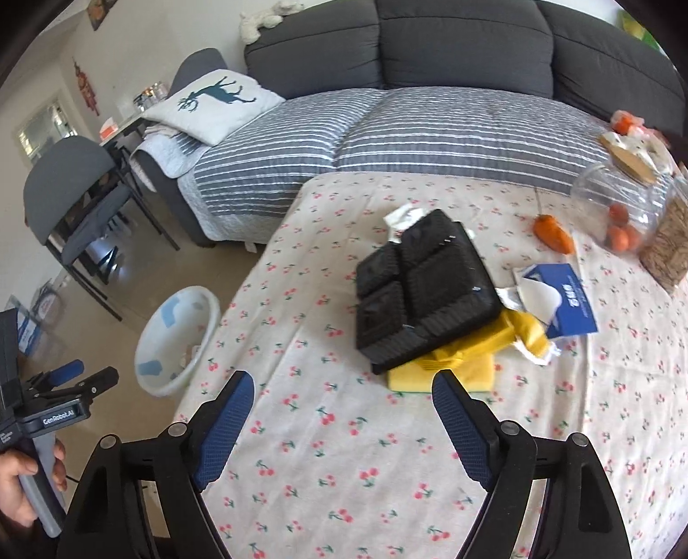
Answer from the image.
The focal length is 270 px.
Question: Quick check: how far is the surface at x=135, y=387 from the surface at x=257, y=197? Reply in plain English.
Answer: Approximately 74.3cm.

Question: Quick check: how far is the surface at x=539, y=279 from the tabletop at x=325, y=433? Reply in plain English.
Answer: Approximately 25.3cm.

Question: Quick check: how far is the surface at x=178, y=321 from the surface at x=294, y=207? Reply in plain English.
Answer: Approximately 28.9cm.

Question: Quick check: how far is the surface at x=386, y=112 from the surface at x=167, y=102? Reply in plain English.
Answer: Approximately 71.7cm.

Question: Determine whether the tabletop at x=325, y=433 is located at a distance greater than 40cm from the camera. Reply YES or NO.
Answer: NO.

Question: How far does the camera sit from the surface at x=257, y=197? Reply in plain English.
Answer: Somewhere near 62.3cm.

